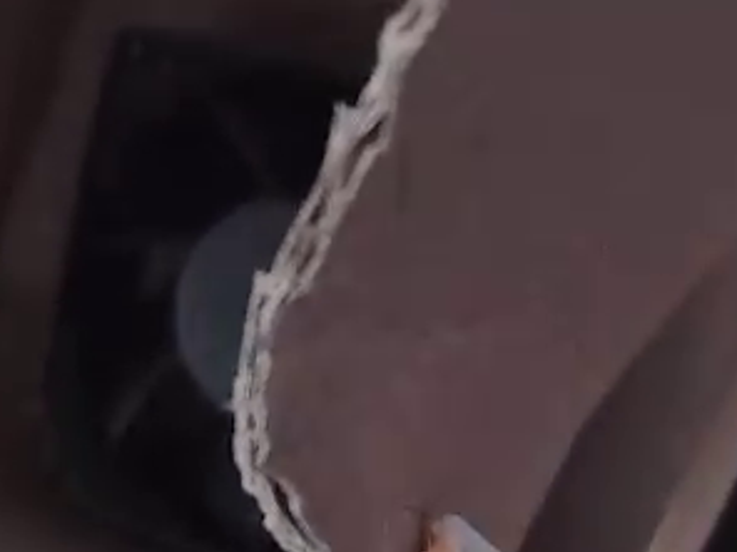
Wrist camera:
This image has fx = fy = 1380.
Point (x=11, y=520) appears at a camera distance of 25.3 cm.
Relative to the camera, point (x=53, y=98) sits at a depth of 28.8 cm.
The camera sees the cooling fan at (x=175, y=317) at a depth of 25.3 cm.
From the viewpoint of this photo, point (x=75, y=394) is 25.9 cm away.
The distance between the camera and point (x=98, y=55) comes out to 28.7 cm.
Measured from the camera, point (x=120, y=545) is 26.2 cm away.
